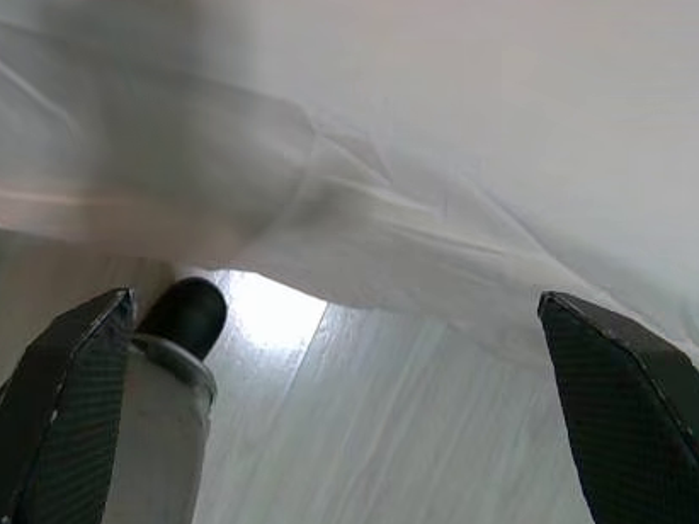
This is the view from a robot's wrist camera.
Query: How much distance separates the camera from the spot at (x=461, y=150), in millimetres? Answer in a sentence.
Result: Seen from the camera, the spot at (x=461, y=150) lies at a depth of 239 millimetres.
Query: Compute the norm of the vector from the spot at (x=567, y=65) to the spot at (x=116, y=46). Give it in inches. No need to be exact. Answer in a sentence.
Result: Measured in 3D, the distance from the spot at (x=567, y=65) to the spot at (x=116, y=46) is 6 inches.
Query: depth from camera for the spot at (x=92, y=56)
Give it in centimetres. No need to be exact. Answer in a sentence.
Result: The z-distance from the camera to the spot at (x=92, y=56) is 23 centimetres.
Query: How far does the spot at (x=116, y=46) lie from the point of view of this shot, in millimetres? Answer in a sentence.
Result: The estimated depth of the spot at (x=116, y=46) from the camera is 223 millimetres.
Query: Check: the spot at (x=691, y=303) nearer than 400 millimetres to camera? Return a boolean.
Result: True
